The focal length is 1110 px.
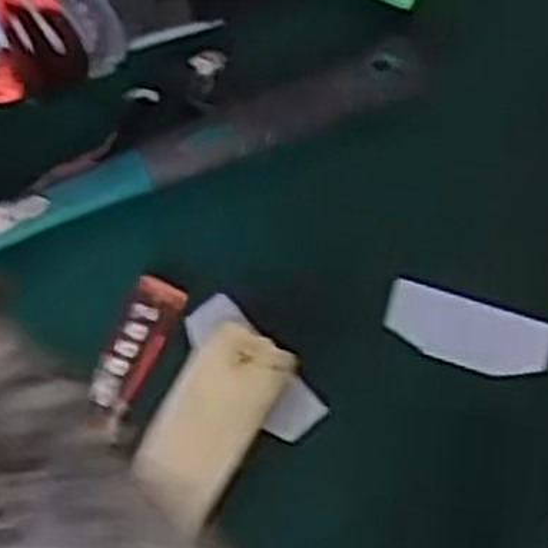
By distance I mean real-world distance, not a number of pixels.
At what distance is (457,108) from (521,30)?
63mm

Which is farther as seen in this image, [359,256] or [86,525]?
[359,256]

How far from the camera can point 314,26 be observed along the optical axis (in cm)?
53.0

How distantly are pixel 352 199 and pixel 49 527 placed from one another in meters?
0.35

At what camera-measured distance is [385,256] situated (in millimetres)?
516

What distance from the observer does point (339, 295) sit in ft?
1.68

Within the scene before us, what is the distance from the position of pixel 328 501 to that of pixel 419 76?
0.644ft

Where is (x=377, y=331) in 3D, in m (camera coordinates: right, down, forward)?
(0.045, 0.025, 0.508)

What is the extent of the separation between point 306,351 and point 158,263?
7.6 cm

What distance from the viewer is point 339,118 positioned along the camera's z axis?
1.693ft

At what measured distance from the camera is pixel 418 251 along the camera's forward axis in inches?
20.36

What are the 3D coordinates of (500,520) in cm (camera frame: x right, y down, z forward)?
(9.3, 10.2, 49.0)

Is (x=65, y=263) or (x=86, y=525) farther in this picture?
(x=65, y=263)

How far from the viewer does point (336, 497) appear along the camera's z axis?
49.0cm

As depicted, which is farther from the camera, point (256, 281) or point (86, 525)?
point (256, 281)

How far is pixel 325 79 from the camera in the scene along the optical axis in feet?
1.70

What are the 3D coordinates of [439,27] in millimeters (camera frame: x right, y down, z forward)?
(80, -118, 538)

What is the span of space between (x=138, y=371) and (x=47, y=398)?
289mm

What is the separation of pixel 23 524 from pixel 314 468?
318mm

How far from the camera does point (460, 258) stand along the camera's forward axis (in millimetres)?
518

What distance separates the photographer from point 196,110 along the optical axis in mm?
528
